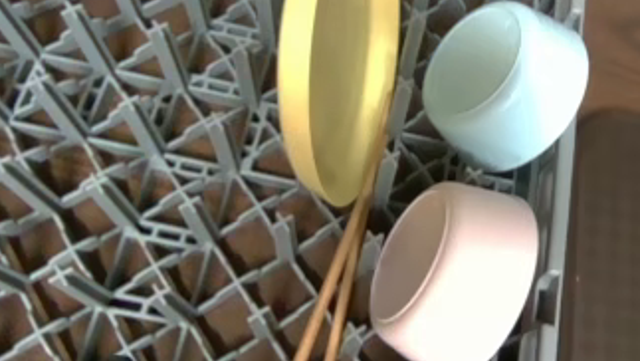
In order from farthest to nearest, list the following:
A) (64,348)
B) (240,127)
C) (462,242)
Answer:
(240,127), (64,348), (462,242)

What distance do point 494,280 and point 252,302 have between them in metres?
0.17

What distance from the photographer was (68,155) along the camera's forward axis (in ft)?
1.59

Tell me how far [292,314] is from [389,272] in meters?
0.09

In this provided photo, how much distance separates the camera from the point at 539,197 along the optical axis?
1.307 feet

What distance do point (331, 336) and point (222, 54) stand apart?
8.97 inches

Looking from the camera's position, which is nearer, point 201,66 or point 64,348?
point 64,348

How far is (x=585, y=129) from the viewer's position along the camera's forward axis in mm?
496

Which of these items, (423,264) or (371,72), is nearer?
(423,264)

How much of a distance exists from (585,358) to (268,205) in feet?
0.81

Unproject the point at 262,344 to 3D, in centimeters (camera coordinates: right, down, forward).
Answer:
(-3.5, 10.6, 43.2)

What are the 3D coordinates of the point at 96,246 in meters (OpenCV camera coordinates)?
(-0.144, 0.044, 0.455)

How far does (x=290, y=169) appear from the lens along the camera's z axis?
0.47 metres

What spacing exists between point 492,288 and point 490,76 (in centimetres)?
14.0

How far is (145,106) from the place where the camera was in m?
0.49

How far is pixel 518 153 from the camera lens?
396mm

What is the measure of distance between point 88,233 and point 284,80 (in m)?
0.21

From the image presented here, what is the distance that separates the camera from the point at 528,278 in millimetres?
326

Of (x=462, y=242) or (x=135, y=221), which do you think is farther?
(x=135, y=221)

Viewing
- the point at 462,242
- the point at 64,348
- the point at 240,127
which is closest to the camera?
the point at 462,242

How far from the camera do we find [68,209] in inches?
18.46

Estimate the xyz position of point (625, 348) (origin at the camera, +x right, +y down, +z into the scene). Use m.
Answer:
(0.218, 0.121, 0.435)

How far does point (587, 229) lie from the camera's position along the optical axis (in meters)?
0.47
